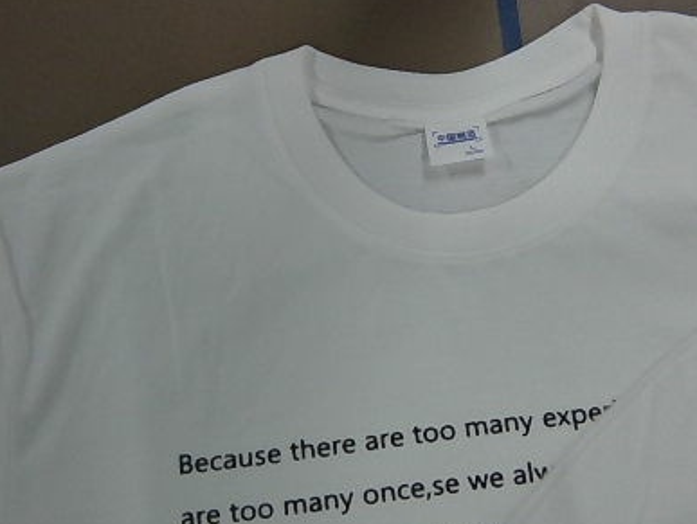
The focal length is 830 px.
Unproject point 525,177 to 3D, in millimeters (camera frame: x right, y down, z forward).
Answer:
(87, -42, 405)

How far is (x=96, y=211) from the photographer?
0.409 meters

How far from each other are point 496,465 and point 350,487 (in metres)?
0.065

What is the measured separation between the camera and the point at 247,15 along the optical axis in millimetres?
433

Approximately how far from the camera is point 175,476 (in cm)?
37.5

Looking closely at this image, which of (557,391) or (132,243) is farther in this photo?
(132,243)

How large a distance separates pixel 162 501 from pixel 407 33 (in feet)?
0.840

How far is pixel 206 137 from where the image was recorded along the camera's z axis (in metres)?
0.416

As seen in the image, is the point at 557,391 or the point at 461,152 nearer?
the point at 557,391

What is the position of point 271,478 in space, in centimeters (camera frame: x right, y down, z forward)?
(-3.4, 9.6, 37.2)

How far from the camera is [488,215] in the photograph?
0.400 metres

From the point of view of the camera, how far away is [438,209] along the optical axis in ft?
1.320

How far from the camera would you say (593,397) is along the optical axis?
14.77 inches

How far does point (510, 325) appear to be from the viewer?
0.386 metres

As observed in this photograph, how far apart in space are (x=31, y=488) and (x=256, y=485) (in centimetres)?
10.1

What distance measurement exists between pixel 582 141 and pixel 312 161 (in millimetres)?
134

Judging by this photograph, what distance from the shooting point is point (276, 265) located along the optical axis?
0.398 m

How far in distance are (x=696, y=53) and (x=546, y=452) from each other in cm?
21.6

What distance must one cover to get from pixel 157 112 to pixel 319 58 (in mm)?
86

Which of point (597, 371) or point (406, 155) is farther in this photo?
point (406, 155)

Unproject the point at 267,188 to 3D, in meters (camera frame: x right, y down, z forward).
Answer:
(-0.040, -0.036, 0.408)
